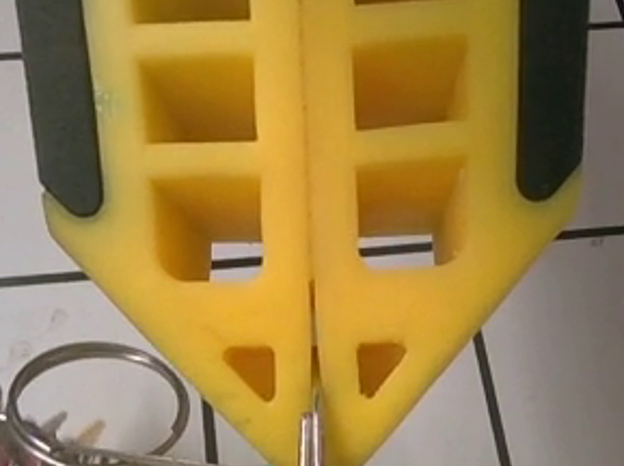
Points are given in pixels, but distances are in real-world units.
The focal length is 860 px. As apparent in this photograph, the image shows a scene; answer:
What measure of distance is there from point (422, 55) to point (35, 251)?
0.26 meters

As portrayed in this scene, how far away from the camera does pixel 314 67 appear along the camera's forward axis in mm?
77

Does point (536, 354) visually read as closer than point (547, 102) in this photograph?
No

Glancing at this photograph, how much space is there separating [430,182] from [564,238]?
0.27 meters

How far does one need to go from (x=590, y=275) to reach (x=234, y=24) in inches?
10.93

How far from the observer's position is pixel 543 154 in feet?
0.26

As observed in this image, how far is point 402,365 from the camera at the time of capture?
0.268 feet

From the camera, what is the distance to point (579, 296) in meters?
0.32

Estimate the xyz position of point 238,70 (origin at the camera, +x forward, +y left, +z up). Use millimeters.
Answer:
(79, 7, 15)

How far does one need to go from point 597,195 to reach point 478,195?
0.28 metres

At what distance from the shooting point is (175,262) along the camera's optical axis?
3.34 inches

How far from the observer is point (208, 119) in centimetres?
8.7

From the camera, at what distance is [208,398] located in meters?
0.08

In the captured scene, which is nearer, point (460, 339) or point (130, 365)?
point (460, 339)

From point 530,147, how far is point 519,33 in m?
0.01

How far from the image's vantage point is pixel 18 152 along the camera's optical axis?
326mm

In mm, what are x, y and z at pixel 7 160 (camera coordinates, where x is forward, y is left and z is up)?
(324, 117, 28)

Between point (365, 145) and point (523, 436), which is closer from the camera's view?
point (365, 145)

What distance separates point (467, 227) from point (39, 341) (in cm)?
24.5

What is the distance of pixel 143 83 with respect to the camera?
0.259 feet

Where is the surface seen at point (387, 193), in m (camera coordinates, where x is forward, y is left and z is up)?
(0.084, -0.007, 0.004)
